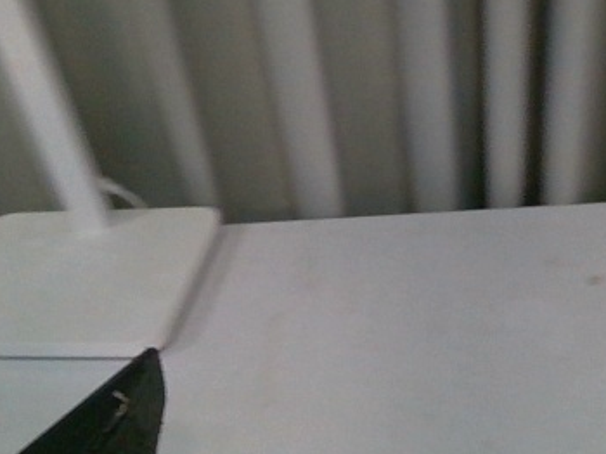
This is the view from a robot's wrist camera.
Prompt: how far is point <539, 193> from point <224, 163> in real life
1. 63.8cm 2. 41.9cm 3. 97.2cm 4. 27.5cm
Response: 4

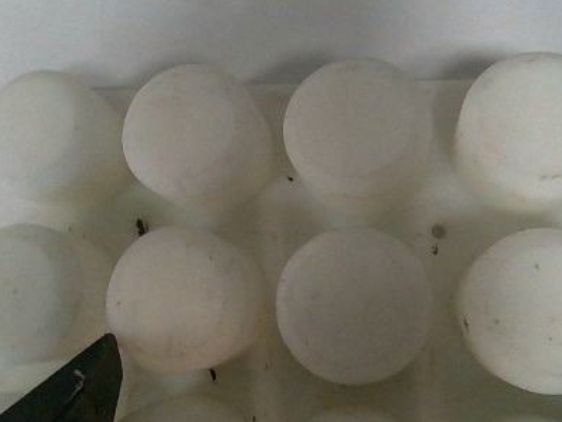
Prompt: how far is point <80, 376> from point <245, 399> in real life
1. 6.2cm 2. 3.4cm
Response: 2

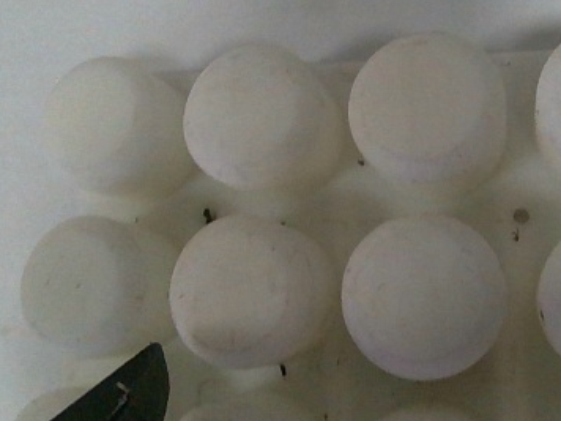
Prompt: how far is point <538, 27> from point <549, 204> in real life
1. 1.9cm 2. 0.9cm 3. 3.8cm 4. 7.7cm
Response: 3

